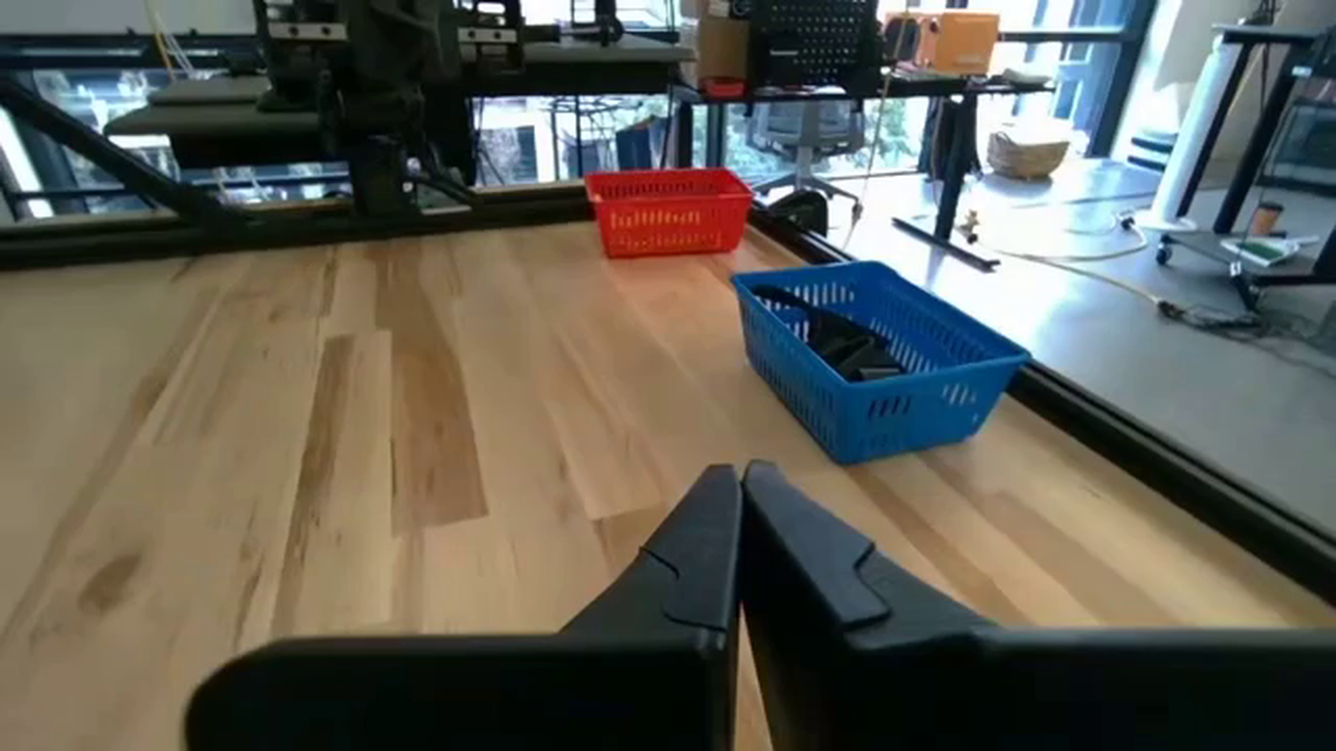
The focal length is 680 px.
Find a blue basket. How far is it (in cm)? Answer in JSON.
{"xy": [915, 409], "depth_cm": 34.2}
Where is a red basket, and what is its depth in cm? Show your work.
Pixel: (671, 211)
Edges: (597, 216), (747, 207)
Span in pixels = √((747 − 597)² + (216 − 207)²) = 150 px
Physical span ≈ 13.7 cm
Distance from the camera = focal length × physical span ÷ span in pixels = 680 × 13.7 ÷ 150 = 62.1 cm
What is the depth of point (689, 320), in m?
0.516
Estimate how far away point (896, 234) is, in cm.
342.2
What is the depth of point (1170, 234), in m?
3.208
